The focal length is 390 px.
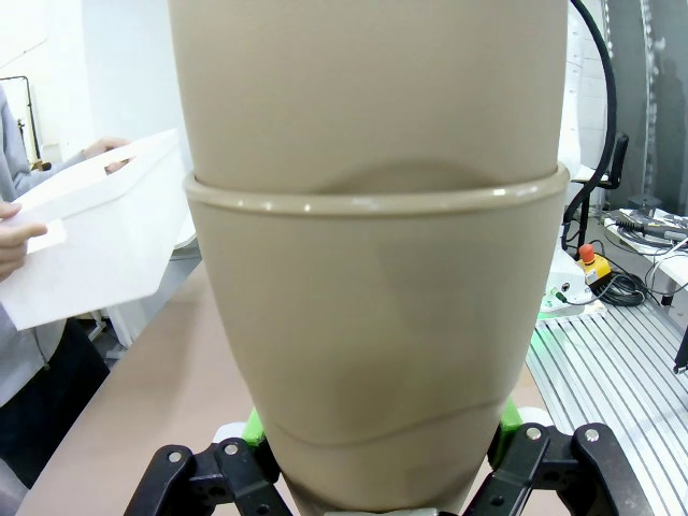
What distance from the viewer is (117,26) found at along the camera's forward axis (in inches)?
62.71

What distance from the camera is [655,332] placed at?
2.159 ft

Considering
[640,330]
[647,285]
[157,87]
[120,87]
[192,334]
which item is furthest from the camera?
[157,87]

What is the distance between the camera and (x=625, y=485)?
61 millimetres

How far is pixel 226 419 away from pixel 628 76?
389.7cm

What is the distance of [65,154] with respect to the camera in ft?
5.172

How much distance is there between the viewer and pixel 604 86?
9.711ft

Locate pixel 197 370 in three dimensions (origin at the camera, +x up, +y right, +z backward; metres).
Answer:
(-0.148, -0.211, -0.516)

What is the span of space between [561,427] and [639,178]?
10.866 ft

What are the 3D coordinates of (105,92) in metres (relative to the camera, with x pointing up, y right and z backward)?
(0.894, -1.235, -1.605)

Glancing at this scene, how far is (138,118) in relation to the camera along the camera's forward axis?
1915 millimetres

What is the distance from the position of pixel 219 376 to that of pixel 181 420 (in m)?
0.091

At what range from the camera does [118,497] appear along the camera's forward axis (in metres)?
0.313

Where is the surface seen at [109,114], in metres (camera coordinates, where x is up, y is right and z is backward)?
(0.786, -1.222, -1.653)

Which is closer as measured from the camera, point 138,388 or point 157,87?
point 138,388

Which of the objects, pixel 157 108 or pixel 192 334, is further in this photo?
pixel 157 108

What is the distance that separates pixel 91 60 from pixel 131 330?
1.514 meters

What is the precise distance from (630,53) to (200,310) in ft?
12.459

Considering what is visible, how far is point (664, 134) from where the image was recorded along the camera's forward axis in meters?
2.275

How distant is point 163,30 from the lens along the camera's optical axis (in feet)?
6.818

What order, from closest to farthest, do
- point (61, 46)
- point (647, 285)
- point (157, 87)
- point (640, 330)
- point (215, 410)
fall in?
point (215, 410) < point (640, 330) < point (647, 285) < point (61, 46) < point (157, 87)

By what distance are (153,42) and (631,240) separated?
104.50 inches

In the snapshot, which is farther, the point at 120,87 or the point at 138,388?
the point at 120,87
